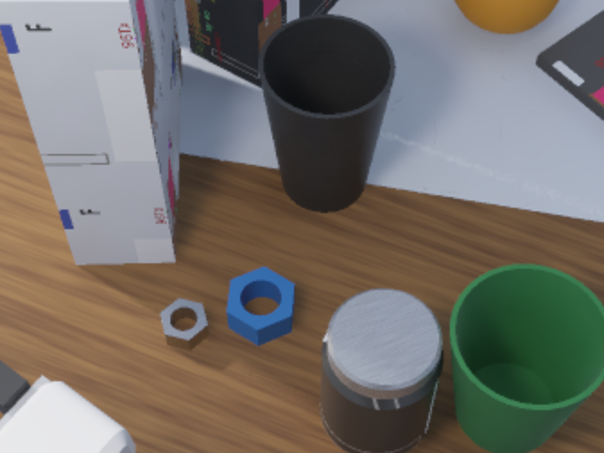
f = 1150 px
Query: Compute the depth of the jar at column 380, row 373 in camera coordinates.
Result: Roughly 577mm from the viewpoint.
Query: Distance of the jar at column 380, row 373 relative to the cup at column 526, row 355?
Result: About 132mm, straight-line.
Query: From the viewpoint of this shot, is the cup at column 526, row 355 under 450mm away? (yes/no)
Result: No
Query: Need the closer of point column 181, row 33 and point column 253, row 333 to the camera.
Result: Point column 253, row 333 is nearer the lens.
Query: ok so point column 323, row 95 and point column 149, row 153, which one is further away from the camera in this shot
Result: Point column 323, row 95 is farther.
